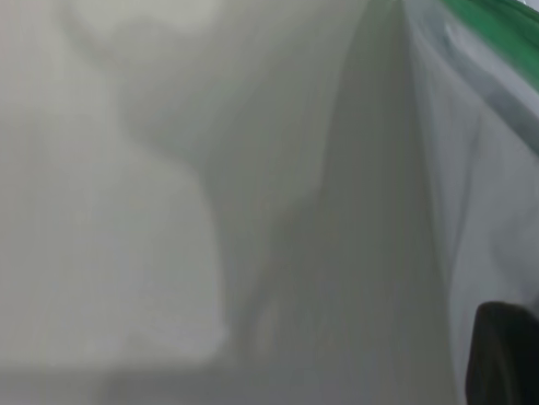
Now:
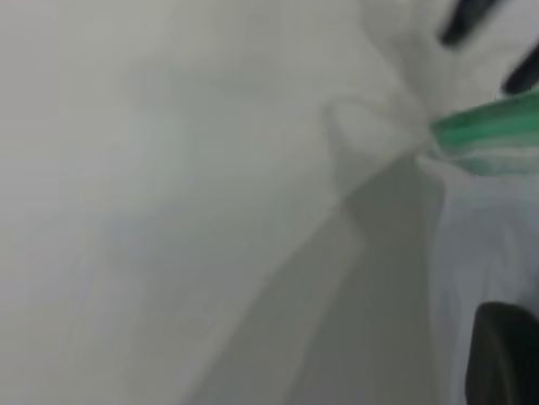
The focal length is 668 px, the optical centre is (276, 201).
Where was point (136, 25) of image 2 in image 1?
out of view
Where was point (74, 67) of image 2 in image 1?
out of view
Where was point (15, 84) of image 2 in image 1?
out of view
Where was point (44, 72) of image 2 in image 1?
out of view
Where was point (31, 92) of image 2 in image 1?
out of view
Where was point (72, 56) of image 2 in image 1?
out of view
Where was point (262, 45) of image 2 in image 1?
out of view
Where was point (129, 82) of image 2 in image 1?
out of view
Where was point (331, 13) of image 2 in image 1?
out of view
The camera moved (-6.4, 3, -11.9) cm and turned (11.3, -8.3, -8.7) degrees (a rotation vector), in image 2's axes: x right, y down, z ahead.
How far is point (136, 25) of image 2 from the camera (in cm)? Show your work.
Match in image 1: out of view, so can't triangulate
Depth ≈ 36.7 cm
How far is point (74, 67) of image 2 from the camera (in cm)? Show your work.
Match in image 1: out of view, so can't triangulate
Depth ≈ 34.6 cm
